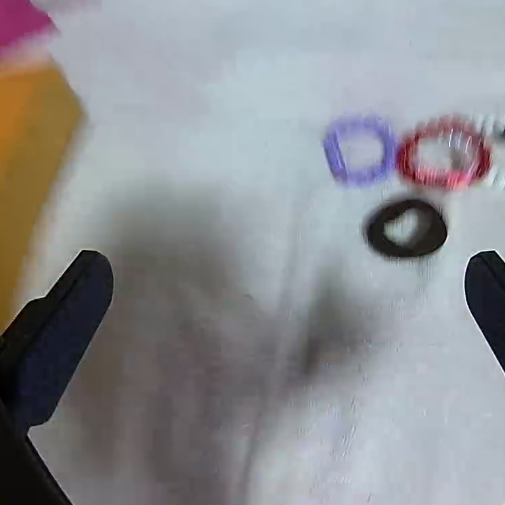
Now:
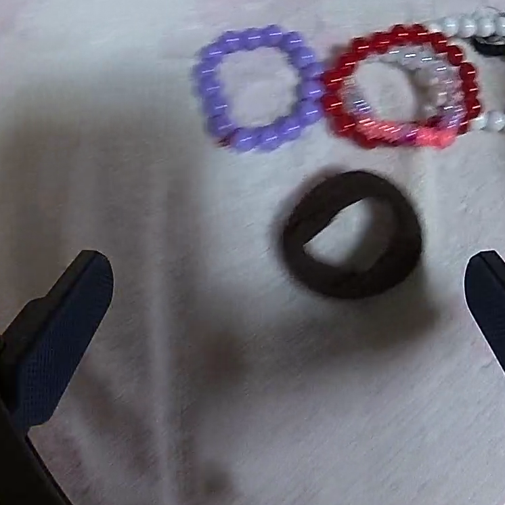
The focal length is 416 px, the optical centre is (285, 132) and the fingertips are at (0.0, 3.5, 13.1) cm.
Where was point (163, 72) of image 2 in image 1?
[300, 136]
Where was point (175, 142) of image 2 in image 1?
[308, 175]
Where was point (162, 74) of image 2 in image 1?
[299, 137]
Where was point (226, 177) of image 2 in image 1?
[337, 196]
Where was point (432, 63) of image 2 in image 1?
[464, 143]
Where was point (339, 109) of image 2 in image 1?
[406, 165]
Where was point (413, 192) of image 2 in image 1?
[445, 215]
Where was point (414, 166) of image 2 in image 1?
[448, 201]
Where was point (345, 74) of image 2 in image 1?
[411, 146]
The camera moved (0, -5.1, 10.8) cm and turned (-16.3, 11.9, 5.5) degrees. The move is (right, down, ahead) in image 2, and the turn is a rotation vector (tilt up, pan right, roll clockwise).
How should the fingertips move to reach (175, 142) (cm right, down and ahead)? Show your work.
In image 1: (308, 175)
Lens distortion: small
Corrected for the turn = (308, 175) rotated by (16.3, -11.9, -5.5) degrees = (219, 57)
Disparity in y = 57 − 142 = -85 px
Pixels from centre = 57 − 132 = -75 px
Depth = (focal length × move down − pixels from centre × move ahead) ÷ disparity = (416 × (-5.1) − (-75) × 10.8) ÷ (-85) = (-2121.6 − (-810)) ÷ (-85) = -1311.6 ÷ (-85) = 15.4 cm
Right of the camera = (x − centre x) × depth ÷ focal length = (175 − 285) × 15.4 ÷ 416 = -4.1 cm
Down from the camera = (y − centre y) × depth ÷ focal length = (142 − 132) × 15.4 ÷ 416 = 0.4 cm
From the fingertips = (right, down, depth) − fingertips = (-4.1, 0.4, 15.4) − (0.0, 3.5, 13.1) = (-4.1, -3.1, 2.3) cm
Is that point where the fingertips would close? no
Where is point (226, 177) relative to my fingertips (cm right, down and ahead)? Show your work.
In image 1: (337, 196)
Lens distortion: small
Corrected for the turn = (337, 196) rotated by (16.3, -11.9, -5.5) degrees = (250, 75)
Disparity in y = 75 − 177 = -102 px
Pixels from centre = 75 − 132 = -57 px
Depth = (focal length × move down − pixels from centre × move ahead) ÷ disparity = (416 × (-5.1) − (-57) × 10.8) ÷ (-102) = (-2121.6 − (-615.6)) ÷ (-102) = -1506 ÷ (-102) = 14.8 cm
Right of the camera = (x − centre x) × depth ÷ focal length = (226 − 285) × 14.8 ÷ 416 = -2.1 cm
Down from the camera = (y − centre y) × depth ÷ focal length = (177 − 132) × 14.8 ÷ 416 = 1.6 cm
From the fingertips = (right, down, depth) − fingertips = (-2.1, 1.6, 14.8) − (0.0, 3.5, 13.1) = (-2.1, -1.9, 1.7) cm
Is that point where the fingertips would close? no
